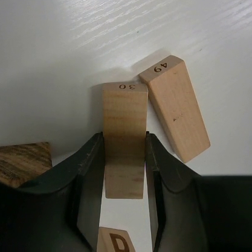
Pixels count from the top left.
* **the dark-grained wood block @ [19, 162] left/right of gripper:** left
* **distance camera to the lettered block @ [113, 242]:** 180 mm
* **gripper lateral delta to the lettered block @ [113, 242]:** left by 10 mm
